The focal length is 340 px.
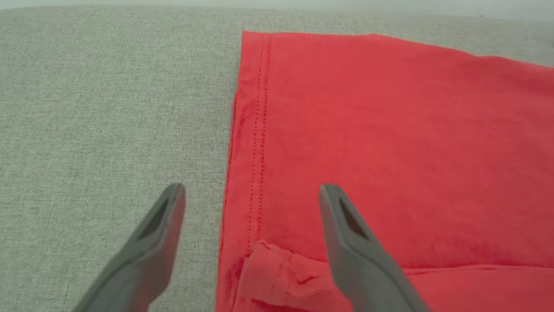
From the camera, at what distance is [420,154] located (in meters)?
0.191

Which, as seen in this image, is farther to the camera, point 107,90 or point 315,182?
point 107,90

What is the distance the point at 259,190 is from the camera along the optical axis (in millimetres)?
171

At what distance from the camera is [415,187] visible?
0.180 m

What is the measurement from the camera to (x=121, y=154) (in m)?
0.181

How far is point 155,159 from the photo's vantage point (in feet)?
0.591

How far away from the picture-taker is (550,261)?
0.535 feet

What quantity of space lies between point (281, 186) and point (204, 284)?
59 mm

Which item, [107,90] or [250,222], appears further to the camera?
[107,90]

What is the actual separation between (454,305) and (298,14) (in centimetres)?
23.3

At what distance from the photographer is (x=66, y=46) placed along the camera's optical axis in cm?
23.4

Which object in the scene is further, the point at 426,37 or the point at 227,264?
the point at 426,37

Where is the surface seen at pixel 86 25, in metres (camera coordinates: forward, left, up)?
(0.254, 0.150, 0.103)

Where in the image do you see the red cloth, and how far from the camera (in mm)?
[466, 161], 191 mm

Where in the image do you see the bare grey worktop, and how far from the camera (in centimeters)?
(12, 126), 18.9 centimeters

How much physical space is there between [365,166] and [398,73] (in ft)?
0.233

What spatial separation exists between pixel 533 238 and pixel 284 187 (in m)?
0.121

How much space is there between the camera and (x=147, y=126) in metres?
0.193

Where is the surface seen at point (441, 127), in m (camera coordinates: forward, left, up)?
(0.202, -0.093, 0.016)
